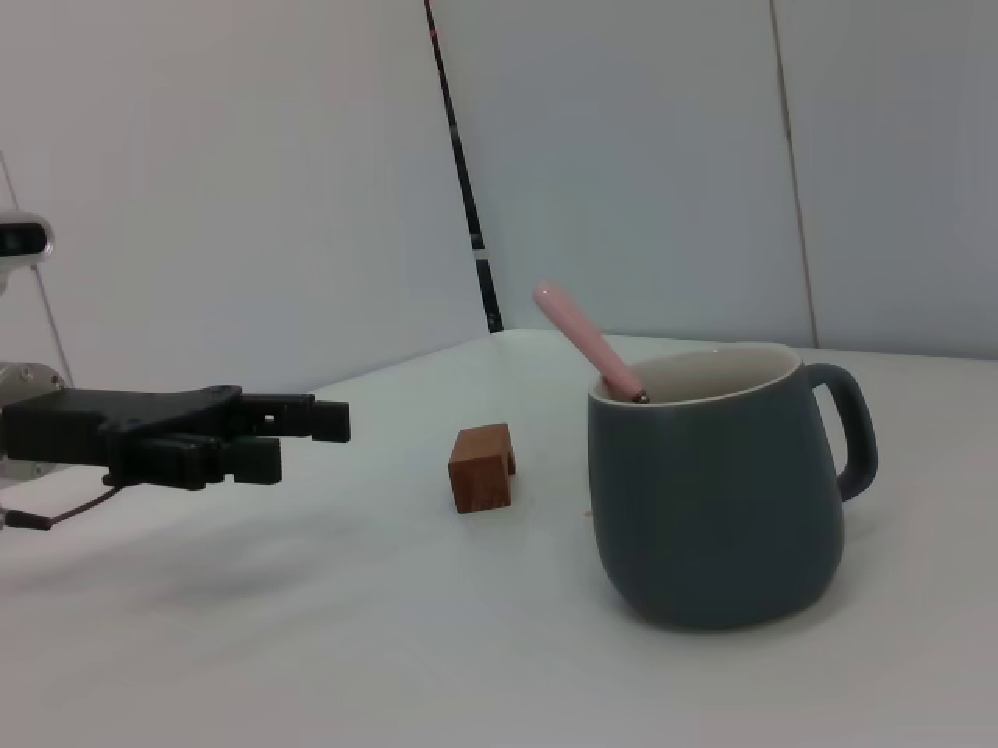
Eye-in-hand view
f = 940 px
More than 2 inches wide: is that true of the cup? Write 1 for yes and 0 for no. 1
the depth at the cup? 12.7 inches
